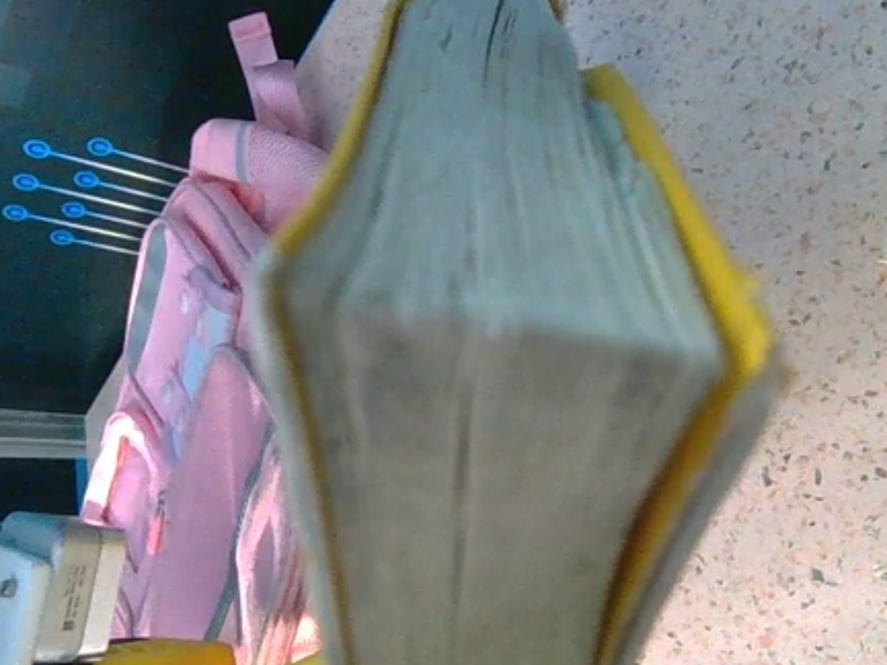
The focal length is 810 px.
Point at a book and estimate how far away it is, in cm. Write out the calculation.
Pixel: (487, 390)
Edges: (254, 303), (708, 514)
Size in the image = √((708 - 254)² + (514 - 303)²) = 501 px
True size ≈ 2.9 cm
Depth = focal length · true size / size in the image = 810 · 2.9 / 501 = 4.7 cm
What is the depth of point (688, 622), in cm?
26.1
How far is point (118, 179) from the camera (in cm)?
62.3
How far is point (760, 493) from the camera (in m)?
0.25
